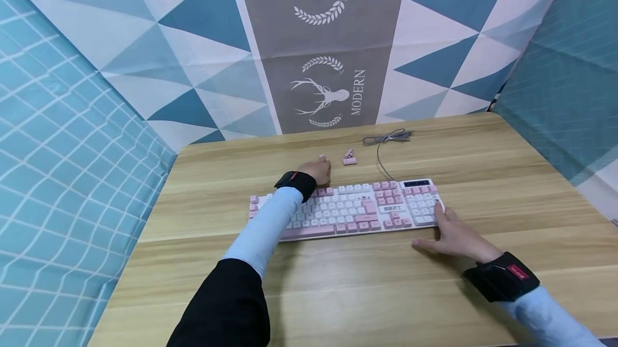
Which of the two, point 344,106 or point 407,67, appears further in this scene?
point 344,106

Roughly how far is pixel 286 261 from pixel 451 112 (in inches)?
26.62

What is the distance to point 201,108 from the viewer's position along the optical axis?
0.624m

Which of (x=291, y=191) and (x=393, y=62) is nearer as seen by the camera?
(x=291, y=191)

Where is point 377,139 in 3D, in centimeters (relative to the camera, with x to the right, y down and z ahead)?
(18.4, -10.8, 65.0)

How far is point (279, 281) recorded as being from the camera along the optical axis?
0.430m

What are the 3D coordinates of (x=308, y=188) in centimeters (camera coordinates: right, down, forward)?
(-1.2, 3.2, 43.0)

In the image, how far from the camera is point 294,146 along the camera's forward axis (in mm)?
681

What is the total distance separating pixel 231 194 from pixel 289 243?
21.4 centimetres

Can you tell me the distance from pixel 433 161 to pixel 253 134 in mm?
536

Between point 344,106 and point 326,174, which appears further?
point 344,106

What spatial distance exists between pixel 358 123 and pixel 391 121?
0.347 feet

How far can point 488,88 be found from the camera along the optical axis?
0.626m

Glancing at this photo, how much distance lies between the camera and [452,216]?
0.454 metres

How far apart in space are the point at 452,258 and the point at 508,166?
29.5 centimetres

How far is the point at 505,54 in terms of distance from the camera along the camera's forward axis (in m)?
0.539

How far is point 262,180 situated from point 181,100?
12.69 inches

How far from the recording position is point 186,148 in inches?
28.09

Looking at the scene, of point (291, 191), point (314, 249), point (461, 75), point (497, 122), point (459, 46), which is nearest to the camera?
point (291, 191)

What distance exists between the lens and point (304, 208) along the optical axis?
0.503 m

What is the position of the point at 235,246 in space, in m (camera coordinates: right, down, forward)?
(-0.109, 0.114, 0.312)

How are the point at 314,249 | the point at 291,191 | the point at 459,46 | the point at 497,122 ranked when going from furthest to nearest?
the point at 497,122
the point at 459,46
the point at 314,249
the point at 291,191

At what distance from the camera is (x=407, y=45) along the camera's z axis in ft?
1.651
